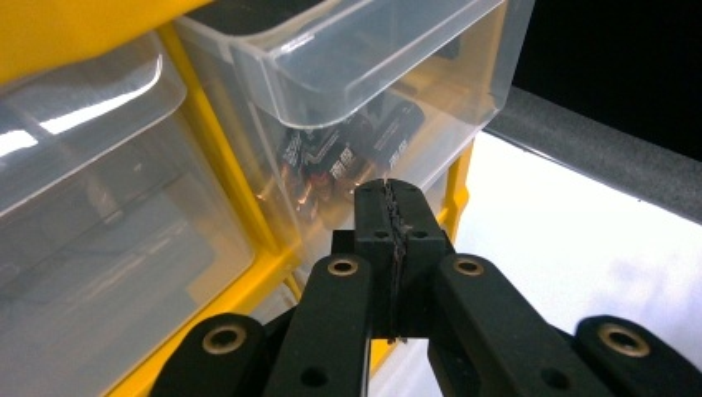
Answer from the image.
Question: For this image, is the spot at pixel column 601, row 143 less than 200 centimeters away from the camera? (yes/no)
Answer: yes

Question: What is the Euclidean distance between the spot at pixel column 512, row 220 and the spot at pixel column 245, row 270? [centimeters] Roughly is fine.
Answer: I'd say 32 centimeters.

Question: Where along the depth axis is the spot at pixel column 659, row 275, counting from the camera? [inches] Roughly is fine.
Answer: 13 inches or so.

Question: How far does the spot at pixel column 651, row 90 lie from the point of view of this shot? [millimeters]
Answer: Estimated at 970 millimeters.

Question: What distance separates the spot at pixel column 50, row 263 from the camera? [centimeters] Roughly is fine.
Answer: About 7 centimeters.

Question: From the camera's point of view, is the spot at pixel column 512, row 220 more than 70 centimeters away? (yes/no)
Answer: no

